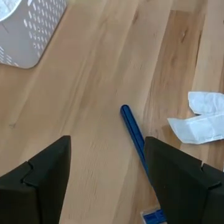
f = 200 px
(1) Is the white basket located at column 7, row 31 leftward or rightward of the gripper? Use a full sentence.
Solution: The lateral correction needed for the white basket located at column 7, row 31 is to the left.
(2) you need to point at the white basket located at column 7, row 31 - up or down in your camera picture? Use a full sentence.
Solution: For pointing at the white basket located at column 7, row 31, the required shift in the wrist image is up.
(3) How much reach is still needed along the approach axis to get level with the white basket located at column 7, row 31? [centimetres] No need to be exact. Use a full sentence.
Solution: Looking down the gripper's axis, the fingertips are behind the white basket located at column 7, row 31 by 11 centimeters.
